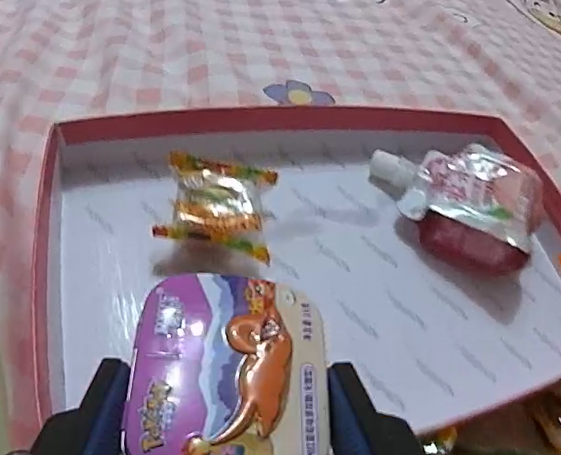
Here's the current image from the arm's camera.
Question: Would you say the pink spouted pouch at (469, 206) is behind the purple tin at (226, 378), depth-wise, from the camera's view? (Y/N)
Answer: Y.

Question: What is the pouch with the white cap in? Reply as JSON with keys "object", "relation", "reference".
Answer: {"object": "pouch with white cap", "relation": "in", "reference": "shallow red-edged box"}

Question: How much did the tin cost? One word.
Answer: Unknown

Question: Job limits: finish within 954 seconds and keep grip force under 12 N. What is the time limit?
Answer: 954 seconds

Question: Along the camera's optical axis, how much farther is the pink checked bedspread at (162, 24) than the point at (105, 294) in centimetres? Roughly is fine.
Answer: Approximately 19 cm.

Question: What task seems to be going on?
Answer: Moving small items into or out of a box

